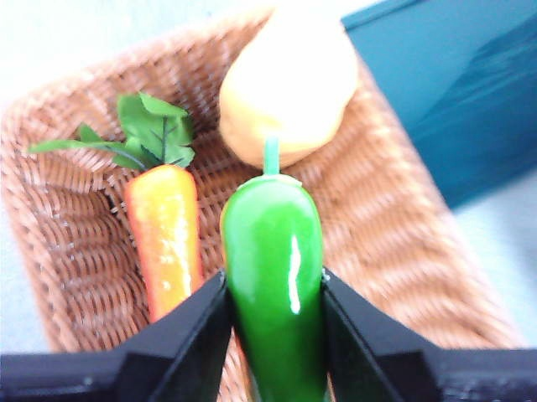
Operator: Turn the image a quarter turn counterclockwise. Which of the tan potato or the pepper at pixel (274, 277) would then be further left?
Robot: the tan potato
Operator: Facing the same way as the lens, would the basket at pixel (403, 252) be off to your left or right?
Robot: right
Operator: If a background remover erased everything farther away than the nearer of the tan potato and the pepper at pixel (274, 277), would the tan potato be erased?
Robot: yes
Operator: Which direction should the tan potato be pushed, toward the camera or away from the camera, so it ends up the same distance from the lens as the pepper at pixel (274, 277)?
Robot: toward the camera
